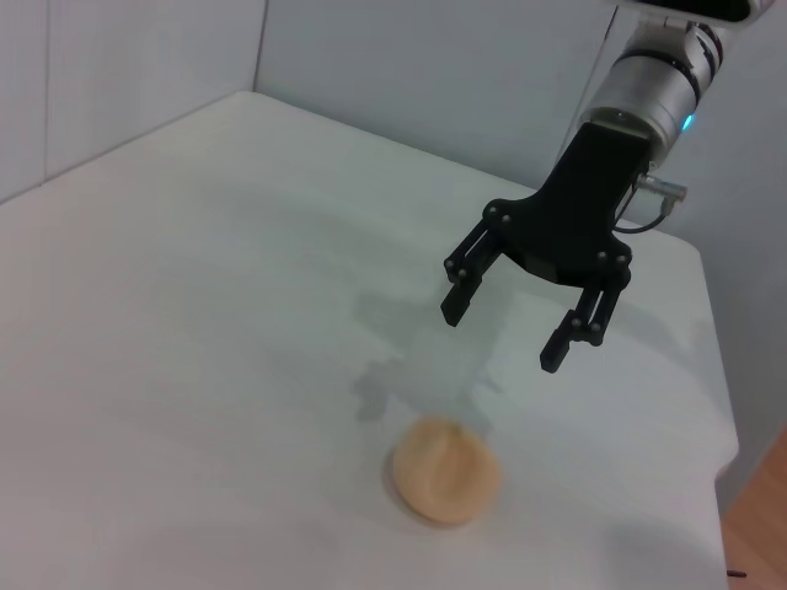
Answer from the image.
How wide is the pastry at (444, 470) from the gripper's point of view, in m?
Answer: roughly 0.067 metres
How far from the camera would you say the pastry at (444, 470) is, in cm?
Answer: Roughly 45.5 centimetres.
